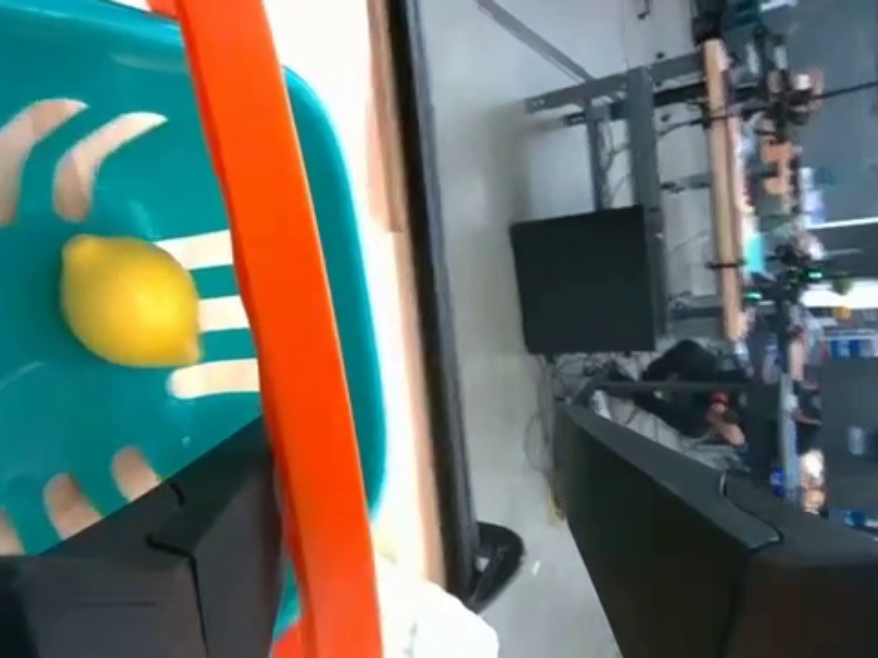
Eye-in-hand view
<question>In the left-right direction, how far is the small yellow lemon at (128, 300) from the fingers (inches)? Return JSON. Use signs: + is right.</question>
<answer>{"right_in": -3.7}</answer>
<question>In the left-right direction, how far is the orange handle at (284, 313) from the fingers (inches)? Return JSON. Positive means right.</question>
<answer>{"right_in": -1.0}</answer>
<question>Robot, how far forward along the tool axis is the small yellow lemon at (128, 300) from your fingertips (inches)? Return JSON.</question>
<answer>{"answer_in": 3.3}</answer>
